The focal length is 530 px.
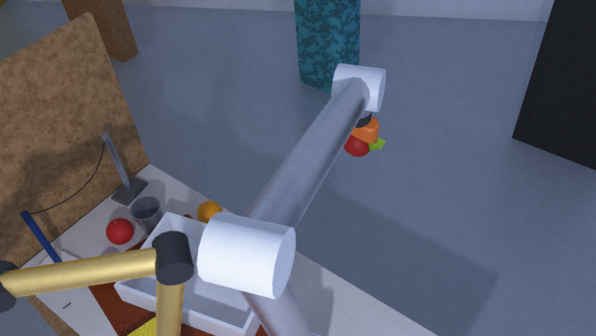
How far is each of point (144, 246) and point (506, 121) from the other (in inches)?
80.23

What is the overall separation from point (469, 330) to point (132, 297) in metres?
1.263

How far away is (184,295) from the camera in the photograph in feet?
4.684

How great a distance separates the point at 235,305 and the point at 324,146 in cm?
68.8

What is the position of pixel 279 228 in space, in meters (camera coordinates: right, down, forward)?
(-0.024, 0.075, 0.664)

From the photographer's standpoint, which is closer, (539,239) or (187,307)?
(187,307)

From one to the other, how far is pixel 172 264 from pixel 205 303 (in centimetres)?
62.9

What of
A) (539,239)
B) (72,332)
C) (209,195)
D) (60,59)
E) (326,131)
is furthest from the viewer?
(209,195)

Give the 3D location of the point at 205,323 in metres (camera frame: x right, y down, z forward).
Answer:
(-0.227, 0.380, 1.311)

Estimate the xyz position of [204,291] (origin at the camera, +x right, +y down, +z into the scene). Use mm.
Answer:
(-251, 332, 1432)

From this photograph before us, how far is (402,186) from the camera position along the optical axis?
8.208ft

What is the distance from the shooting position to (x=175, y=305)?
91.3cm

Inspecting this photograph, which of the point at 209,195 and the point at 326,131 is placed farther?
the point at 209,195

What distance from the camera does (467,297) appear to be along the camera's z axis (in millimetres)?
2089

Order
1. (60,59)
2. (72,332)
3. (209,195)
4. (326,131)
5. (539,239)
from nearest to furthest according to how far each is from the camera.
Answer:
1. (326,131)
2. (60,59)
3. (72,332)
4. (539,239)
5. (209,195)

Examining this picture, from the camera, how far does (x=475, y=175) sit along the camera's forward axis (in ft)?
8.270

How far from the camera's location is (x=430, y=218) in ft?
7.755

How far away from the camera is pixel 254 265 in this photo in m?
0.638

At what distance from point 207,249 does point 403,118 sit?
230.3 cm

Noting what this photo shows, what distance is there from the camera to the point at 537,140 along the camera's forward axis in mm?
2581

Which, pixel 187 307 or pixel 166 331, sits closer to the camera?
pixel 166 331

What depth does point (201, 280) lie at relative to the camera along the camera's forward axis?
145.7 centimetres

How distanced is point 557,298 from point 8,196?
1935mm
